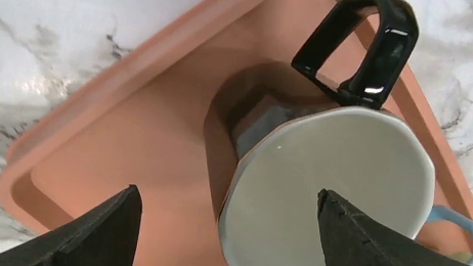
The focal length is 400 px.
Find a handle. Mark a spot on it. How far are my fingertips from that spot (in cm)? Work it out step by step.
Where the fingertips would meet: at (229, 196), depth ≈ 14.9 cm
Handle: at (368, 89), depth ≈ 14.0 cm
Ahead = object depth − fingertip depth = 14.0 − 14.9 = -0.9 cm
Right of the fingertips ≈ 4.9 cm
Down from the fingertips ≈ -3.8 cm
Total distance = √(ahead² + right² + down²) = √((-0.9)² + 4.9² + (-3.8)²) = 6.3 cm
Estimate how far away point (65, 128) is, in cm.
20.6
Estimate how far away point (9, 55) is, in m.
0.221
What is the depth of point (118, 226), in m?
0.119
